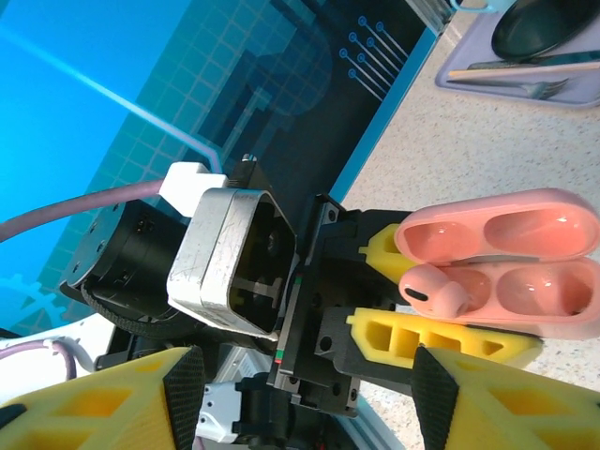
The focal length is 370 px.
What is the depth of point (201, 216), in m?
0.120
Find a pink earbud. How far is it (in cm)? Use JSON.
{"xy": [426, 286], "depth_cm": 12.1}
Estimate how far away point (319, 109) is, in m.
0.747
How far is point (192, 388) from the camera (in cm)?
8.6
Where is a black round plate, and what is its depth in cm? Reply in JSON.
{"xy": [536, 25], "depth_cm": 53.4}
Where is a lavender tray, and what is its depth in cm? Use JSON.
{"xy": [473, 49], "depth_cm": 62.3}
